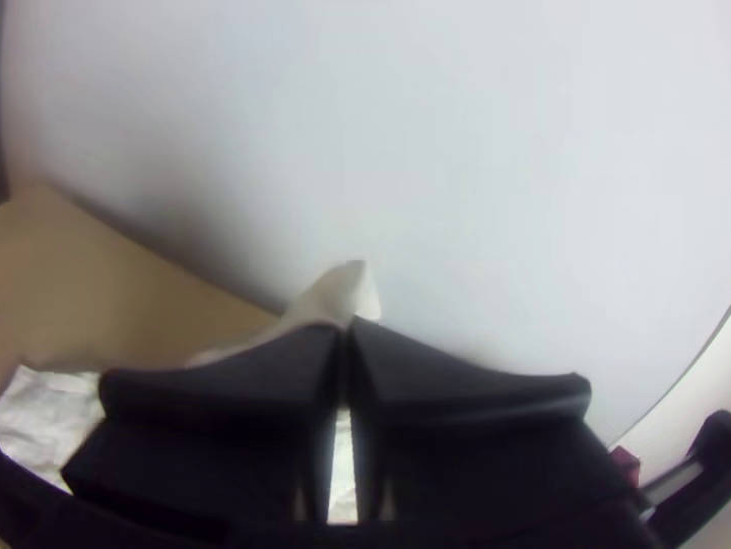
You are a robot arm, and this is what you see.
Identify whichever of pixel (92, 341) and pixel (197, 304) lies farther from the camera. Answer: pixel (197, 304)
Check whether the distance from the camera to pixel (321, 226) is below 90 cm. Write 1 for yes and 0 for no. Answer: 1
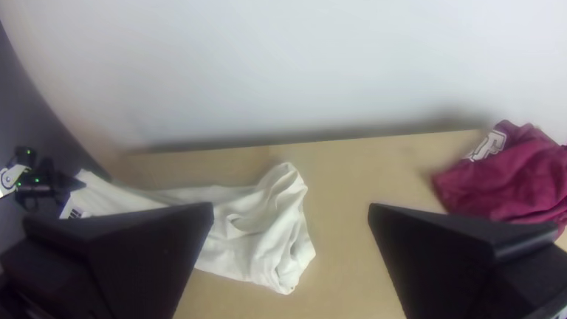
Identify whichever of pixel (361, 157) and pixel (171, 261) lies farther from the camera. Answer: pixel (361, 157)
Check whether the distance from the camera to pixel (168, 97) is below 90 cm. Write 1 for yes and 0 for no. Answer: 1
